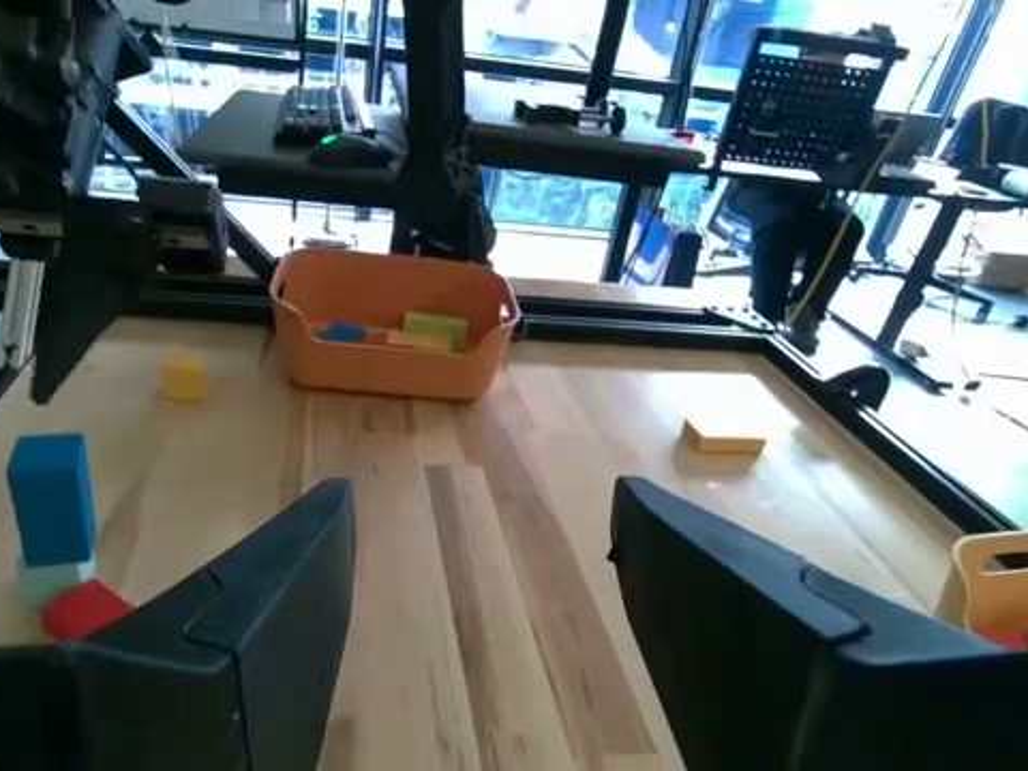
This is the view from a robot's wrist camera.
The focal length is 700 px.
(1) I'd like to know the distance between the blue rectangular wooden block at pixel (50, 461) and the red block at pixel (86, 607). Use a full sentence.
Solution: Measured point to point, the blue rectangular wooden block at pixel (50, 461) and the red block at pixel (86, 607) are 7.9 centimeters apart.
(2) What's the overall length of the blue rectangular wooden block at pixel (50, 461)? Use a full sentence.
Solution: The maximum extent of the blue rectangular wooden block at pixel (50, 461) is roughly 6.6 centimeters.
